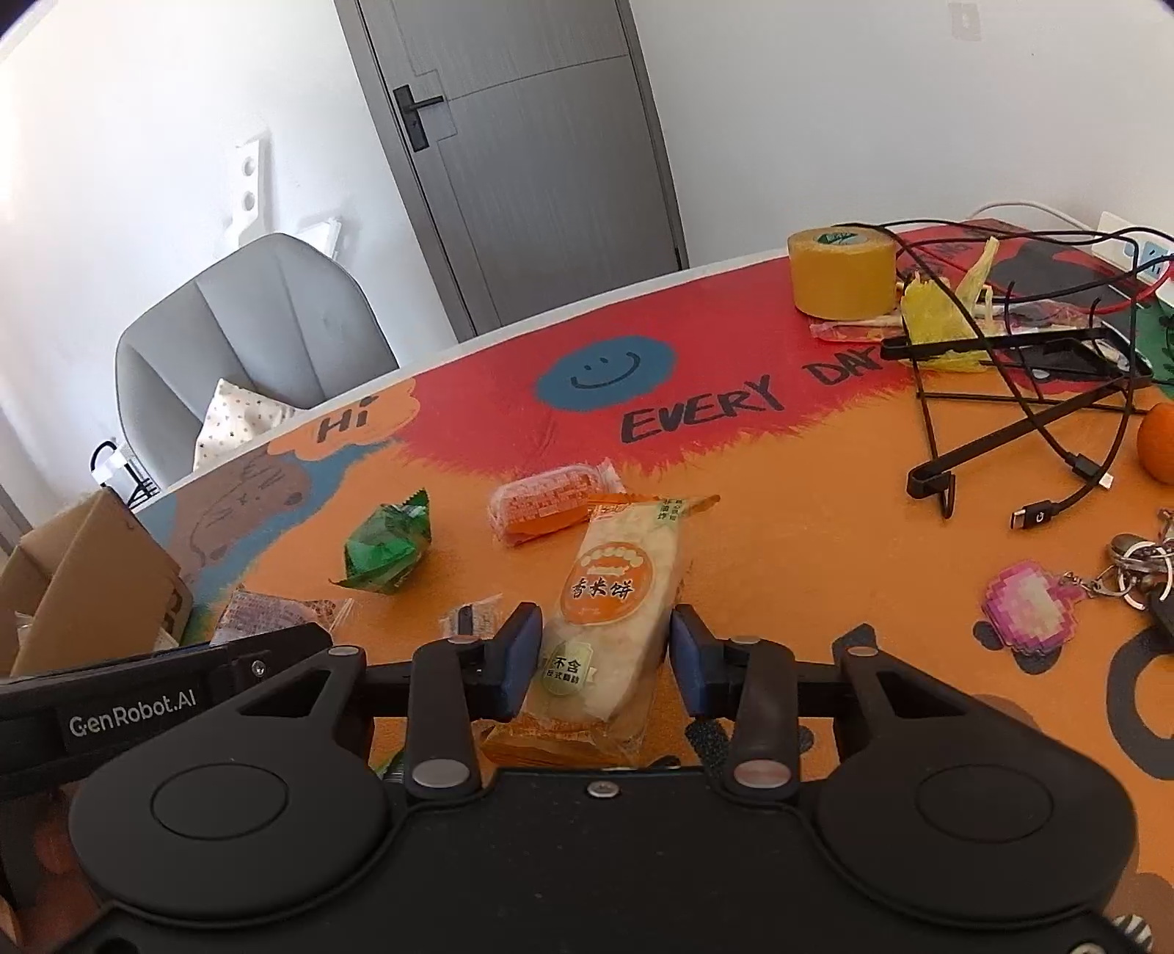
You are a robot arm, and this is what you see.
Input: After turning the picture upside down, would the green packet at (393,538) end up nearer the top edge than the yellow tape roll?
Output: yes
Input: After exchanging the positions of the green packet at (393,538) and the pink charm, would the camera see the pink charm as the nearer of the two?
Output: no
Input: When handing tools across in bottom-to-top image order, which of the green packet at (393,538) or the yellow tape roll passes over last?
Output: the yellow tape roll
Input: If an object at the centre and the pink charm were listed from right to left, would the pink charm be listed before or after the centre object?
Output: before
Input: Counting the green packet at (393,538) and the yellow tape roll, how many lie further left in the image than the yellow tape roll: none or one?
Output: one
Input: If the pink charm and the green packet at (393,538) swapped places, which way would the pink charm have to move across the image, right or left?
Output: left
